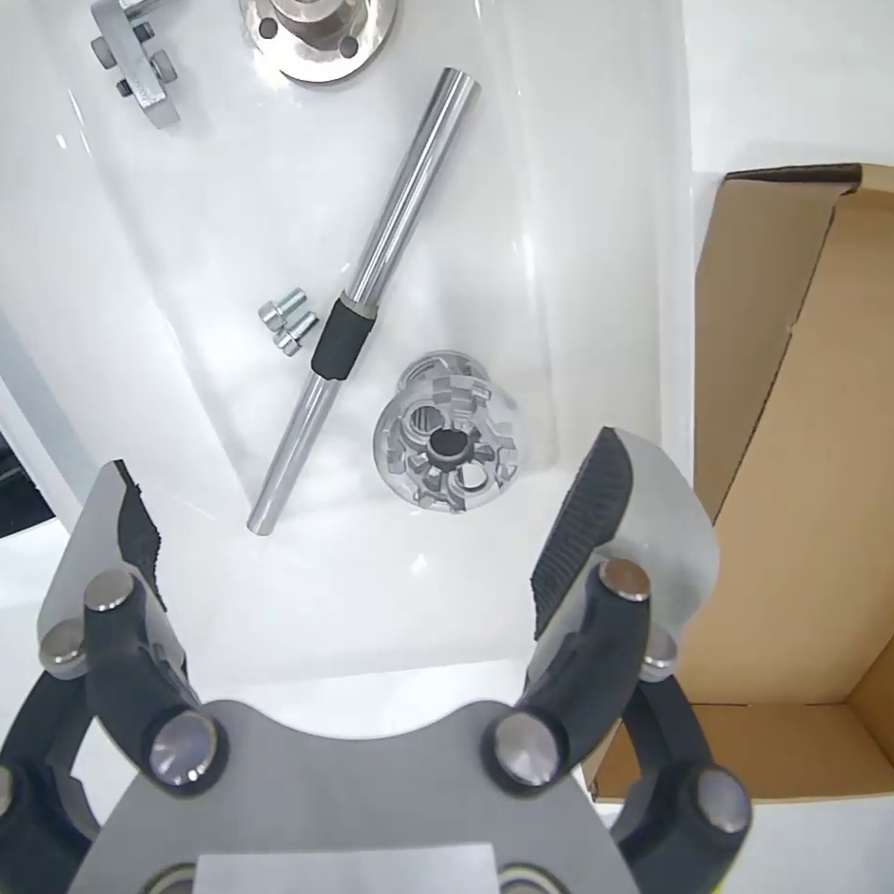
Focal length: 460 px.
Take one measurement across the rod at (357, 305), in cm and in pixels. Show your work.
Actual span ~ 25.0 cm
Opposite edges: (255, 532), (463, 72)
Apparent span = sqrt((463 - 255)**2 + (532 - 72)**2) = 505 px
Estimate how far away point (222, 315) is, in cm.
22.1
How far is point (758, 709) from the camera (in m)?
0.290
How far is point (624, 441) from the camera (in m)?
0.100
